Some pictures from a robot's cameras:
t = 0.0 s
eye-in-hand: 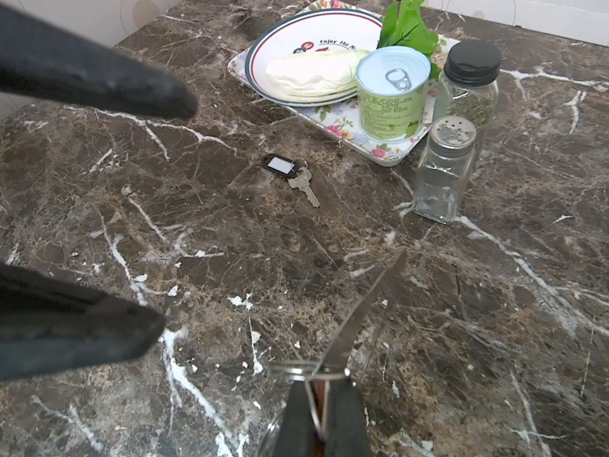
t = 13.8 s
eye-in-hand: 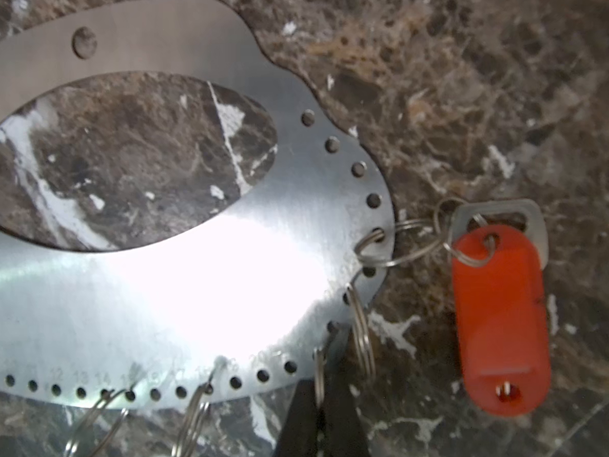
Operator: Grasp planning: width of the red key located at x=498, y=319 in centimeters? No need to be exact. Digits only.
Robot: 2
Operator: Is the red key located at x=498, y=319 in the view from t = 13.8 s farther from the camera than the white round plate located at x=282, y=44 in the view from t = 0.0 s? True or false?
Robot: false
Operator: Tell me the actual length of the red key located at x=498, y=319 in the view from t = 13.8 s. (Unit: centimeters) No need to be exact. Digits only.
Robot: 5
